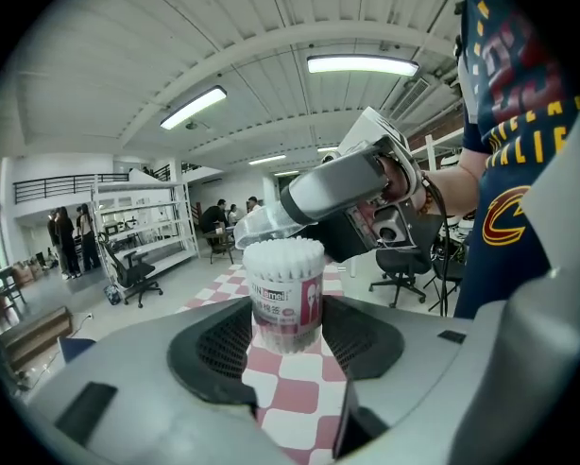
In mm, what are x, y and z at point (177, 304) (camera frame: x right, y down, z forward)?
(-1517, 985, 1501)

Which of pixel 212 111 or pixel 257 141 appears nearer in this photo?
pixel 212 111

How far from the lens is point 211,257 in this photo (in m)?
2.923

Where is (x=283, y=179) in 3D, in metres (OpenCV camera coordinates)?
(-0.264, -2.325, 5.955)

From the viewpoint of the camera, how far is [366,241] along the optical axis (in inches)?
6.06

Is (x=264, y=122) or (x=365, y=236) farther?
(x=264, y=122)

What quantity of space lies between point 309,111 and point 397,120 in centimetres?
192.2

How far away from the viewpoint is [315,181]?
71 millimetres

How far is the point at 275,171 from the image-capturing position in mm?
5729

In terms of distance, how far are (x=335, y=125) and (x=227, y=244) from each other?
12.585ft

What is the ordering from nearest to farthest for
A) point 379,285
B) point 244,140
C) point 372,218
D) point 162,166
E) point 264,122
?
point 372,218 → point 379,285 → point 264,122 → point 244,140 → point 162,166

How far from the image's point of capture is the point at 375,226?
134mm

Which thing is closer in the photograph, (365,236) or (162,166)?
(365,236)

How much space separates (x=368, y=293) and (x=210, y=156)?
526.6 centimetres

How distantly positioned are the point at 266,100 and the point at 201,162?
323.8 cm

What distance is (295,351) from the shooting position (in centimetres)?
8.6

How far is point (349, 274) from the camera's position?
6.838 feet

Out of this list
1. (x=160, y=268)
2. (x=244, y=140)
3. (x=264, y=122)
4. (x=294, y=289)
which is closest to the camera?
(x=294, y=289)

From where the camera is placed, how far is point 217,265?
2763 millimetres

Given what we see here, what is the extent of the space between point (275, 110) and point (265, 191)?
11.426ft

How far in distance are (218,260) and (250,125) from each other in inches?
123.55

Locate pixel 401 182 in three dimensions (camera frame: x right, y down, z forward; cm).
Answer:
(9.6, -4.2, 10.0)

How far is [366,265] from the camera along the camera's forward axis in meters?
2.304
